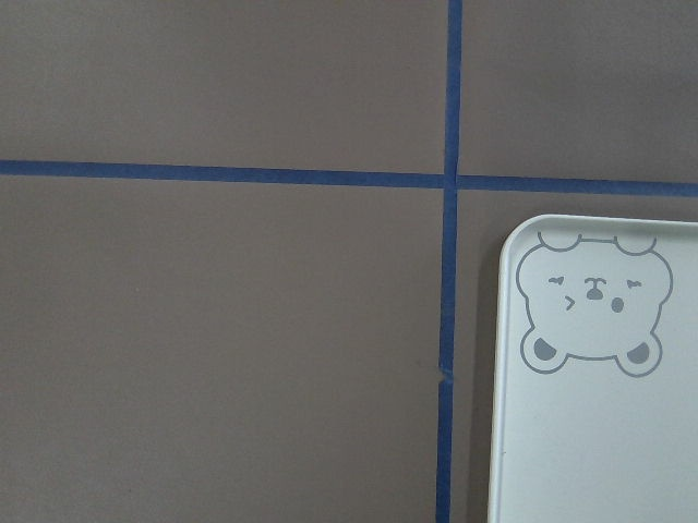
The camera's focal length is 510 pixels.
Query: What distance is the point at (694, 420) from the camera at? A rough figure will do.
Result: The point at (694, 420) sits about 358 mm away.
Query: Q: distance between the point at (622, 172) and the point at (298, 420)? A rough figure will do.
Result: Roughly 287 mm in a straight line.
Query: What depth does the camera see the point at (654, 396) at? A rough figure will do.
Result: The camera is 357 mm from the point at (654, 396).
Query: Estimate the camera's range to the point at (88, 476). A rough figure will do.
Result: 342 mm or so.
